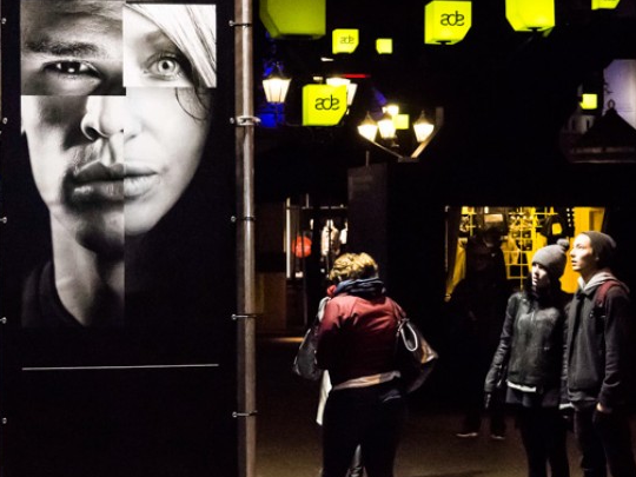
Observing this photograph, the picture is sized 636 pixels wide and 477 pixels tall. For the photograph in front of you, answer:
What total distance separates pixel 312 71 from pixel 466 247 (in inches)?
362

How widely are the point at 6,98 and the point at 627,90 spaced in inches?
1947

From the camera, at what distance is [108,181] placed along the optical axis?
8.49 metres

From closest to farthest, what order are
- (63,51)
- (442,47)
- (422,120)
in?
(63,51)
(442,47)
(422,120)

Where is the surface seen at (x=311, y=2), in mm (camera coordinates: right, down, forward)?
(-83, -2999, 21908)

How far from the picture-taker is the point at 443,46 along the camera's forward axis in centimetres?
2349

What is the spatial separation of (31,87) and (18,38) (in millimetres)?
249

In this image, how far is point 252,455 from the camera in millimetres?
8621

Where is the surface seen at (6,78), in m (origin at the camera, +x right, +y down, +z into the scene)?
(-1.52, -0.78, 8.40)

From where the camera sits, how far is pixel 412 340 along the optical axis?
9241 mm

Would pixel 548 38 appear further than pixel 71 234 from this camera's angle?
Yes

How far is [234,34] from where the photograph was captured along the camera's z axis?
8613mm

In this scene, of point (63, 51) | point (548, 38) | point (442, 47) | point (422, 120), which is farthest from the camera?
point (422, 120)

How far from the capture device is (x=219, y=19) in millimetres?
8589

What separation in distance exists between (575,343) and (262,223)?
894 inches

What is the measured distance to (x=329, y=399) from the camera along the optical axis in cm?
924

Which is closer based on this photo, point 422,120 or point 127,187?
point 127,187

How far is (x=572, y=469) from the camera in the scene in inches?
523

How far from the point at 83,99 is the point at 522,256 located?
10.2m

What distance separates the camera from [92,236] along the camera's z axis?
334 inches

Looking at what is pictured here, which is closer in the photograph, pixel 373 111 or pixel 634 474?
pixel 634 474

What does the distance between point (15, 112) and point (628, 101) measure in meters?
49.2

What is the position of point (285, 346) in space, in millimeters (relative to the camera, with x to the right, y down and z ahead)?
(-505, 1688, 26808)
